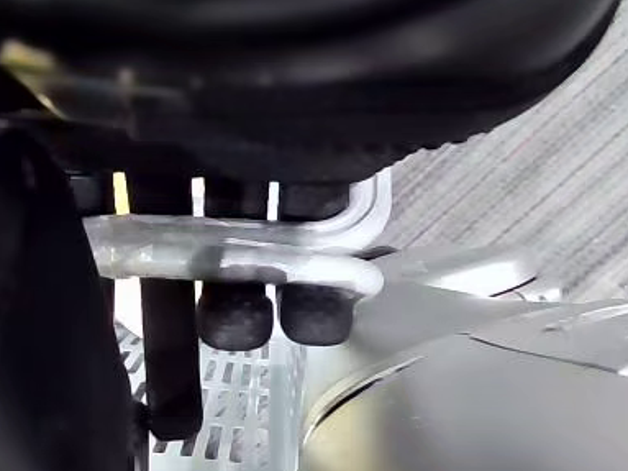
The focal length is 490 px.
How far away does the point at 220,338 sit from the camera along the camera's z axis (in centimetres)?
10.6

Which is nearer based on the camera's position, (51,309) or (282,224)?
(51,309)

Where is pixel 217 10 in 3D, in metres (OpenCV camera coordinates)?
(-0.009, -0.020, 0.044)

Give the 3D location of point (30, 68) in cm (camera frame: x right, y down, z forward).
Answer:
(-2.7, -1.6, 4.4)

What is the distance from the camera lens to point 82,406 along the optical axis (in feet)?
0.19

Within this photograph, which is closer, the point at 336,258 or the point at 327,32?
the point at 327,32

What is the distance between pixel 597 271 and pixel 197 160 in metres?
0.69

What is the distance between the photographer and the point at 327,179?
8.3cm

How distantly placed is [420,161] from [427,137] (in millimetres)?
607

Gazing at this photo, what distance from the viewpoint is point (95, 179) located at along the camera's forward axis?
0.08 metres

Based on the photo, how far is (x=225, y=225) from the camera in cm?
9.3

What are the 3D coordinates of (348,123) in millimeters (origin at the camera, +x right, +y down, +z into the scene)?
(4, -13, 59)

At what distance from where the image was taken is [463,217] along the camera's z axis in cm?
65.8

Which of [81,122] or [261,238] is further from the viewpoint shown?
[261,238]

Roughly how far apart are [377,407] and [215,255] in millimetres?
85

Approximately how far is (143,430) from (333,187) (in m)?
0.06

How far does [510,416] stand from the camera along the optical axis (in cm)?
13.3

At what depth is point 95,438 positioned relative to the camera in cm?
6.0

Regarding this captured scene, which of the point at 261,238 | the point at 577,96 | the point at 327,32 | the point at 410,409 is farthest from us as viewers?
the point at 577,96

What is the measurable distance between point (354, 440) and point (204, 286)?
7.3 centimetres

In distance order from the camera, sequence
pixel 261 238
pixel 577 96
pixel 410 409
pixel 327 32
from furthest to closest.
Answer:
1. pixel 577 96
2. pixel 410 409
3. pixel 261 238
4. pixel 327 32

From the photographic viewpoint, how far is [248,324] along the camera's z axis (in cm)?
10.5

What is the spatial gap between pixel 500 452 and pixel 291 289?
0.07 m
